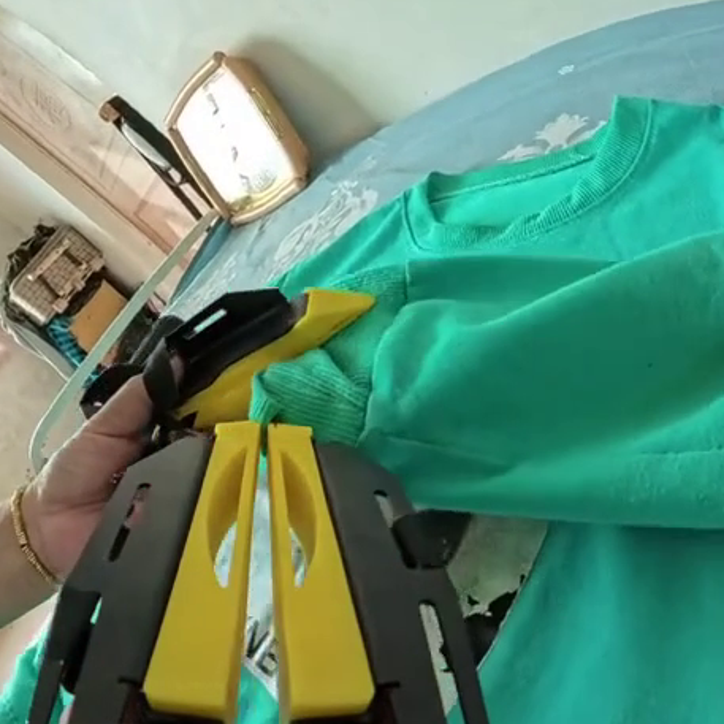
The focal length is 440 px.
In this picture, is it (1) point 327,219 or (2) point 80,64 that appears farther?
(2) point 80,64

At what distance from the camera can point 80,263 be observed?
2.65 meters

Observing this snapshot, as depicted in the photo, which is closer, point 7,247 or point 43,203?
point 43,203

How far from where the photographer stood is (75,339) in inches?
110.26

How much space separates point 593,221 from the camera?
13.80 inches

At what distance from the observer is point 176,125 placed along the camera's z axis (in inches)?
51.00

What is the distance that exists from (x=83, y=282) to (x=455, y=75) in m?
2.77

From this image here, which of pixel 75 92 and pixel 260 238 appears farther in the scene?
pixel 75 92

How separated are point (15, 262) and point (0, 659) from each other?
3.26 m

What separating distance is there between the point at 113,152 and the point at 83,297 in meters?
1.31

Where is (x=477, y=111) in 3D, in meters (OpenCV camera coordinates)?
(0.214, -0.431, 0.712)

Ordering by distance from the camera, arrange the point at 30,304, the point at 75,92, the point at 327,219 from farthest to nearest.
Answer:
the point at 30,304 → the point at 75,92 → the point at 327,219

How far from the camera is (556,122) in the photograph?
1.700ft

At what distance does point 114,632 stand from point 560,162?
21.13 inches

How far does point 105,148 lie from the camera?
74.67 inches

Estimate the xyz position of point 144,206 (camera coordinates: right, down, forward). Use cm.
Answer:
(-118.5, -93.1, 226.5)

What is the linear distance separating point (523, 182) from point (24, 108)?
2.73 m

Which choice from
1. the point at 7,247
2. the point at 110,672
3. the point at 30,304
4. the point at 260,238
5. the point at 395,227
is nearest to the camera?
the point at 110,672

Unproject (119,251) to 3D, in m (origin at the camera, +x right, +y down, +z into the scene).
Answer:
(-1.582, -0.804, 2.652)

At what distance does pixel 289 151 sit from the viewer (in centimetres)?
114.5

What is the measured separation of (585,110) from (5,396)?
14.244 ft

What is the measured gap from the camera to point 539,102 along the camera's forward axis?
0.59 meters

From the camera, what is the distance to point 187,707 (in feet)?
0.15
